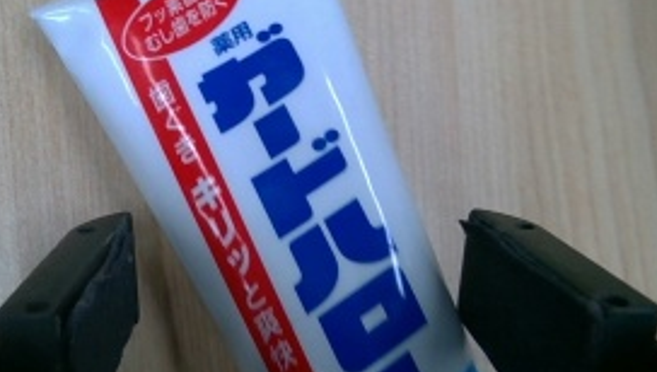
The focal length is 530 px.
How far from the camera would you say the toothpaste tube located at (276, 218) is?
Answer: 9 cm
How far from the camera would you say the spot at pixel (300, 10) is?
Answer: 10 cm
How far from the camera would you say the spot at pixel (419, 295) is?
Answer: 9 cm
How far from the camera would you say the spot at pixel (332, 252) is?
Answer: 9 cm
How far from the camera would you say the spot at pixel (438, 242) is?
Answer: 13 cm
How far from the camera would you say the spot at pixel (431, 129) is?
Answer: 13 cm
